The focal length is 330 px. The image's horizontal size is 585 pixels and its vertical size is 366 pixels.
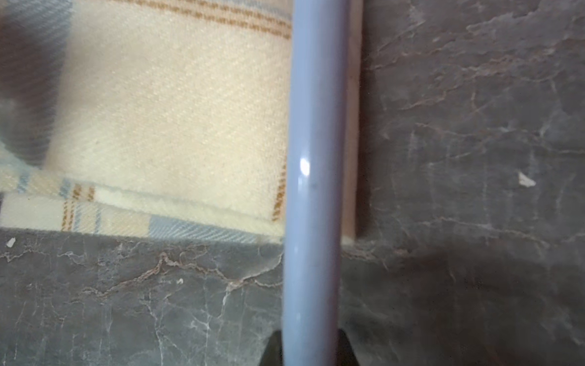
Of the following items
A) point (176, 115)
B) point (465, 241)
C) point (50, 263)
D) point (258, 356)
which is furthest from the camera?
point (50, 263)

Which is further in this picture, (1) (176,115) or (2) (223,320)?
(2) (223,320)

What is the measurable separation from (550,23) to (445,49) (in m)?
0.044

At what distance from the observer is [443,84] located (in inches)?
6.06

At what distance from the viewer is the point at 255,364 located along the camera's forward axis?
158mm

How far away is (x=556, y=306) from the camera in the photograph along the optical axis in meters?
0.119

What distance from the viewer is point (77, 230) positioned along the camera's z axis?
22.8 cm

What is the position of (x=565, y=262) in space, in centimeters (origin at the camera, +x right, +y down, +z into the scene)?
(10.0, 2.7, 12.0)

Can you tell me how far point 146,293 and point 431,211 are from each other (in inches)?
6.18

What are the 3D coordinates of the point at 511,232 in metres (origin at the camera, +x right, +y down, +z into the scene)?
(0.086, 0.018, 0.129)

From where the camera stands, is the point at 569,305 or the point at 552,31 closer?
the point at 569,305

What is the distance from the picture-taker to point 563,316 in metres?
0.117

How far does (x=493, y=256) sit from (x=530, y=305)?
0.061 ft

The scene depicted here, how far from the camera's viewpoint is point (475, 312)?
128mm

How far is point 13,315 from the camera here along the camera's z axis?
0.763ft

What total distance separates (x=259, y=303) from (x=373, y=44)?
137mm

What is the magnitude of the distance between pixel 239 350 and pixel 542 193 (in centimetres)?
14.5

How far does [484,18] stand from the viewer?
0.154 metres

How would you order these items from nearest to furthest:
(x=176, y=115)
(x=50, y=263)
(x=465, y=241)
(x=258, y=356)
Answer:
(x=176, y=115) < (x=465, y=241) < (x=258, y=356) < (x=50, y=263)

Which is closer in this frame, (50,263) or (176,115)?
(176,115)

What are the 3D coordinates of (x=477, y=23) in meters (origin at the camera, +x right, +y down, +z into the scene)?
(0.090, -0.072, 0.155)

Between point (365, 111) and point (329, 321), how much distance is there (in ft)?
0.389

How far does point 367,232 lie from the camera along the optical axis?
0.151m
